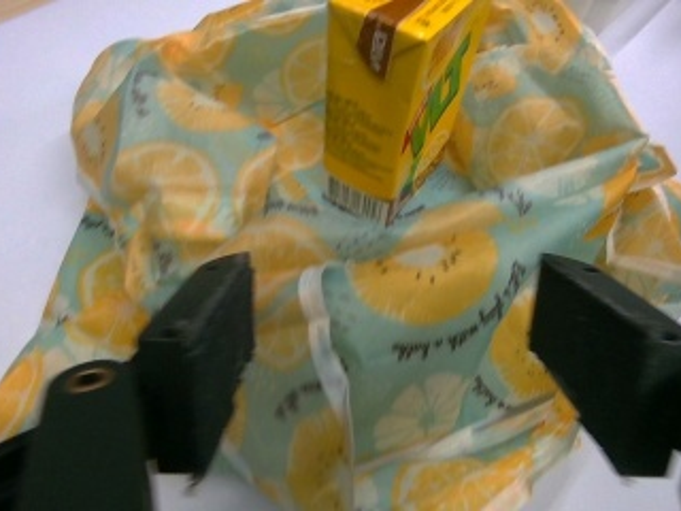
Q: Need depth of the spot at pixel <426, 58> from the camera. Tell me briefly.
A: Roughly 15.9 cm from the viewpoint.
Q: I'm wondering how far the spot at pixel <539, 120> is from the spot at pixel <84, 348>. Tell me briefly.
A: The distance is about 21.9 cm.
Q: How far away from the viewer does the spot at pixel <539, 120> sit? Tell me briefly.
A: Somewhere near 21.5 cm.
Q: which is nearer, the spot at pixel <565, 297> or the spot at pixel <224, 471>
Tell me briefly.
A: The spot at pixel <565, 297> is closer to the camera.
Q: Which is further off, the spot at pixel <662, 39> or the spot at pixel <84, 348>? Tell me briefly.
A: The spot at pixel <662, 39> is deeper.
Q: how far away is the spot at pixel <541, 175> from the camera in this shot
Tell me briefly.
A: 16.7 cm, roughly.
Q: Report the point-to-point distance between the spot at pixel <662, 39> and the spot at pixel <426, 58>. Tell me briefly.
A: approx 31.2 cm
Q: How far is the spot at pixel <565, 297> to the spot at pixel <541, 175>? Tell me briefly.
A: I'd say 9.1 cm.
